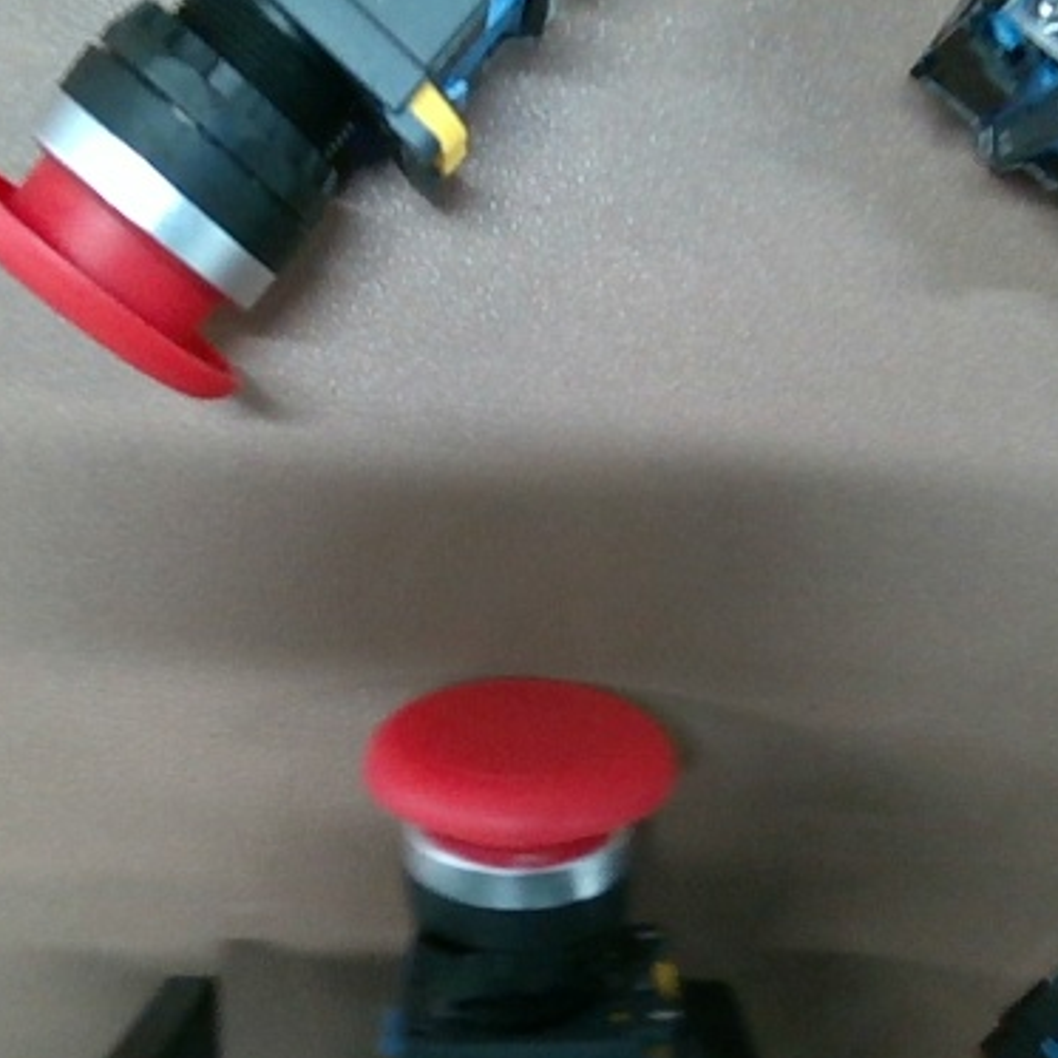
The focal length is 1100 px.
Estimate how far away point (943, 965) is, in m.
0.171
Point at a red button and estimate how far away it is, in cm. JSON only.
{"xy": [514, 770], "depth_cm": 13.6}
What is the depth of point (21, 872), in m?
0.161
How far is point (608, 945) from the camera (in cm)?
14.4
